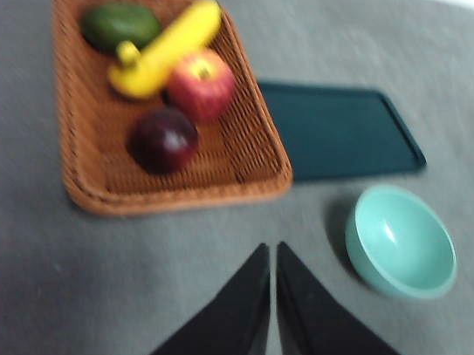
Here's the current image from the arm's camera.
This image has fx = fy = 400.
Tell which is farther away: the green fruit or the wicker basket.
The green fruit
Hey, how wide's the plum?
Around 6.2 cm
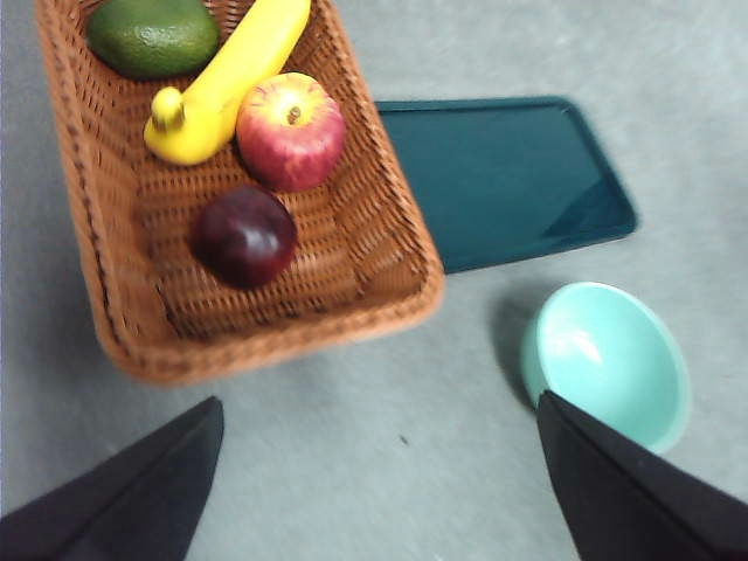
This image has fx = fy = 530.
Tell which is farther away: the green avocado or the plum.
The green avocado
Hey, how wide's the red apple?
Around 6.9 cm
